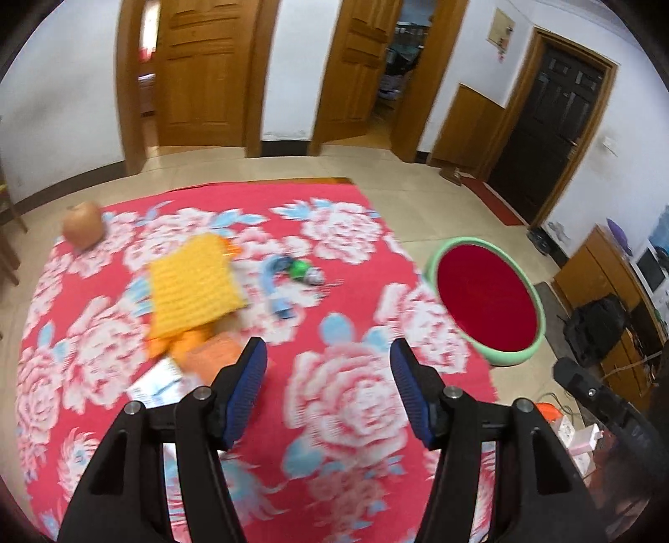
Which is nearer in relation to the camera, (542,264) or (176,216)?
(176,216)

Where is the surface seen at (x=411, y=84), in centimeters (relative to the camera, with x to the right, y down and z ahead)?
(68.9, -164.5, 166.9)

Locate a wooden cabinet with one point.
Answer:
(606,272)

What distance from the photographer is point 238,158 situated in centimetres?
156.0

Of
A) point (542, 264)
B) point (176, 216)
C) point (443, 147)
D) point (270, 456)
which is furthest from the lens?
point (443, 147)

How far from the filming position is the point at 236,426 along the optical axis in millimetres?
71

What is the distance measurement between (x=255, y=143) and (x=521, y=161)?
97.75 inches

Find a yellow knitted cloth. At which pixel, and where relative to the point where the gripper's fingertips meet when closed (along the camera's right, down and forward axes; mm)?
(192, 288), offset (-113, -25, 58)

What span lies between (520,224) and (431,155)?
42.30 inches

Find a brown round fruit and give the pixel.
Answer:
[82,219]

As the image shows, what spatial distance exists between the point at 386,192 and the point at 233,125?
47.42 inches

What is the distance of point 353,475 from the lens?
0.160m

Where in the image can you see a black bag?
(594, 330)

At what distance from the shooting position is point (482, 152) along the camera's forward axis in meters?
2.140

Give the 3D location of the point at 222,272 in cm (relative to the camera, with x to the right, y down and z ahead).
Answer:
(-9.0, -0.3, 19.9)

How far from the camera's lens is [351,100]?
73.39 inches

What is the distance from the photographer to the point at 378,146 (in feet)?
7.207

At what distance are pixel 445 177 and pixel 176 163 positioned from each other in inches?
86.55

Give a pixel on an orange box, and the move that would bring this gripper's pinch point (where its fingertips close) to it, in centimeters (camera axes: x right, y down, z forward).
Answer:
(213,355), offset (-7.8, 1.8, 2.3)

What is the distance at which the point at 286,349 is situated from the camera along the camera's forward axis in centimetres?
22.5

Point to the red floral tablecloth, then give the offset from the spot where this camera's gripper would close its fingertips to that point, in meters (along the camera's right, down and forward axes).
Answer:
(347, 401), offset (0.014, 0.073, 0.073)

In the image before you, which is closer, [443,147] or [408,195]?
[408,195]

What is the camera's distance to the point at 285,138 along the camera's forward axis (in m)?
1.581
